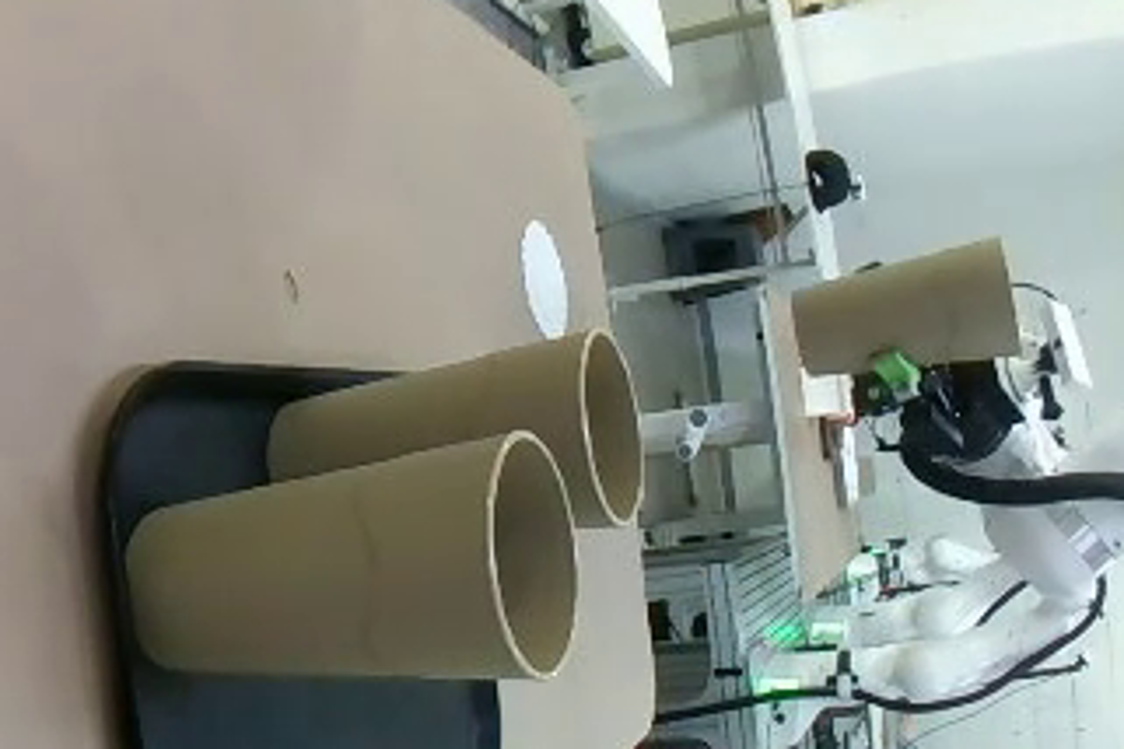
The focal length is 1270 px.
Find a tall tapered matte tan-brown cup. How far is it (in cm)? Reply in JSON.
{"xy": [425, 565], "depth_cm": 41.0}
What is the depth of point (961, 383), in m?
0.896
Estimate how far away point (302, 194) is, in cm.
64.8
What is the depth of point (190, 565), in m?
0.461
